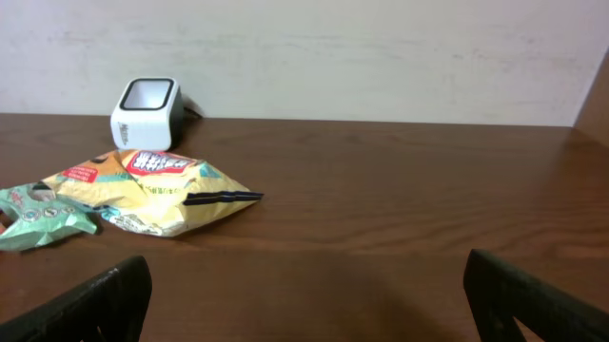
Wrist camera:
Operator: Would the gripper have to move left or right to meet the white-and-yellow plastic snack bag near (x=159, y=193)? Reply in plain English.
Robot: I'd say left.
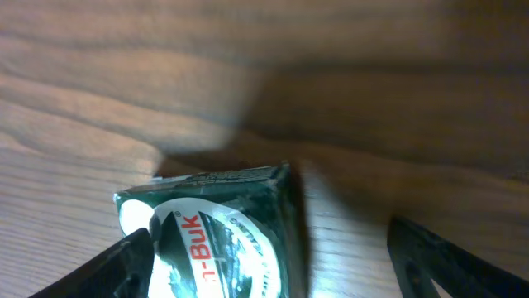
Operator: Would the gripper have to move left or right to meet the wipes packet? Reply in plain English.
Robot: I'd say left.
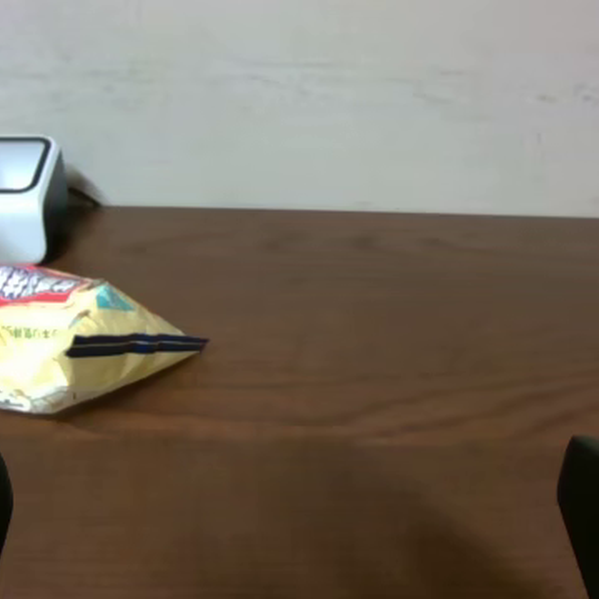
Operator: Would the gripper have to move left or right to meet the white-and-yellow plastic snack bag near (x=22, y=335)? Reply in plain English.
Robot: I'd say left.
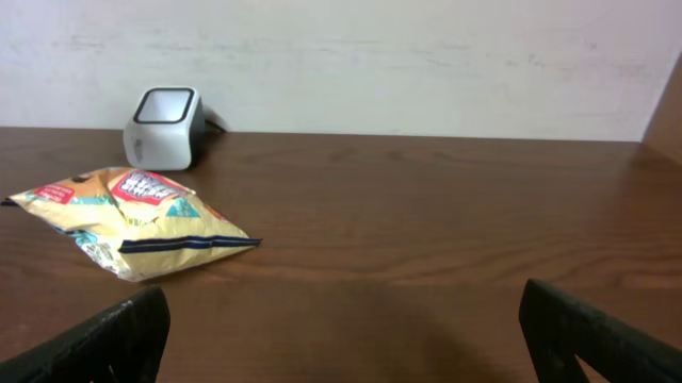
Operator: Would the gripper have to move left or right to meet the white-and-yellow plastic snack bag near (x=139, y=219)? Reply in plain English.
Robot: I'd say left.
